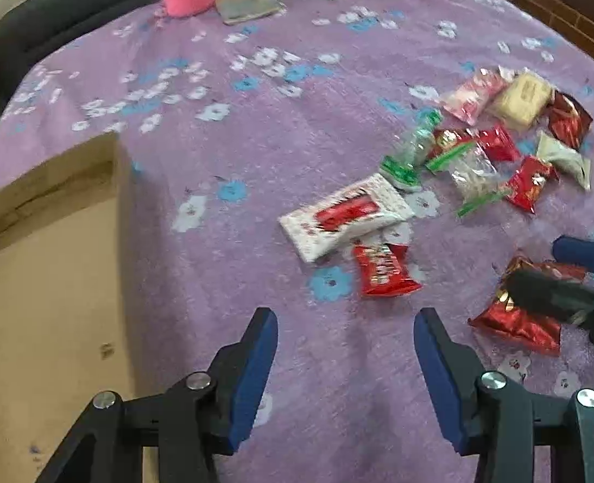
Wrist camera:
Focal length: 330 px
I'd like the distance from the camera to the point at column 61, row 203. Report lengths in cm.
~22.3 cm
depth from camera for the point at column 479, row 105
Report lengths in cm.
~22.7 cm
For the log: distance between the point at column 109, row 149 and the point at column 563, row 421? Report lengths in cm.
~28.1 cm
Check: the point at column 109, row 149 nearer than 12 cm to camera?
No
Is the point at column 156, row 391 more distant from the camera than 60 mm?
Yes
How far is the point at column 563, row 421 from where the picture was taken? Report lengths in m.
~0.054 m
